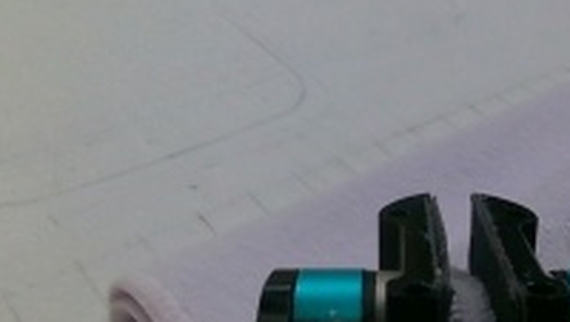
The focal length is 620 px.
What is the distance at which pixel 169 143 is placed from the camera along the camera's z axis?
0.237 metres

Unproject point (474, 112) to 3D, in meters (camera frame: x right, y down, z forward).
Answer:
(0.086, -0.022, 0.273)

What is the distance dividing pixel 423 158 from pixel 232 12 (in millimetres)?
137

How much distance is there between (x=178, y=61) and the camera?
28.4cm

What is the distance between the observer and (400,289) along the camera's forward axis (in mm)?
78

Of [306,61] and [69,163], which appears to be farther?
[306,61]

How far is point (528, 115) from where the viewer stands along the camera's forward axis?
0.263 metres

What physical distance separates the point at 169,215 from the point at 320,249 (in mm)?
50

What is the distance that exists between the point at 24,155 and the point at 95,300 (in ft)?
0.233

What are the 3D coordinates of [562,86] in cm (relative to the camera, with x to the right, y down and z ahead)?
(13.7, -3.7, 29.2)

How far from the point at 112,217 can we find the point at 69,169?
0.029 m

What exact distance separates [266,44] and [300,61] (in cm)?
2.0

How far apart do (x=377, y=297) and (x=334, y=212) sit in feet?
0.430

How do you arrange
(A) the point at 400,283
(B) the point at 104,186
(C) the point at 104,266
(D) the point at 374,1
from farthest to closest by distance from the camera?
1. (D) the point at 374,1
2. (B) the point at 104,186
3. (C) the point at 104,266
4. (A) the point at 400,283

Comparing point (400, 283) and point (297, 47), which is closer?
point (400, 283)

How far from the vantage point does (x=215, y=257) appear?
18.6 cm

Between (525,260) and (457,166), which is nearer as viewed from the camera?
(525,260)

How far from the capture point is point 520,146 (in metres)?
0.243

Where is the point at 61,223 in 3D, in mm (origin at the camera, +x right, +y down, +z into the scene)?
(-67, 20, 202)

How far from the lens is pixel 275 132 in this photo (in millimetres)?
247

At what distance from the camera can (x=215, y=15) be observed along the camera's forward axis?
32.1 cm

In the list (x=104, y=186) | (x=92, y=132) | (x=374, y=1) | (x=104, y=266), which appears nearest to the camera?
(x=104, y=266)

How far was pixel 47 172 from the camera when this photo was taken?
0.723ft
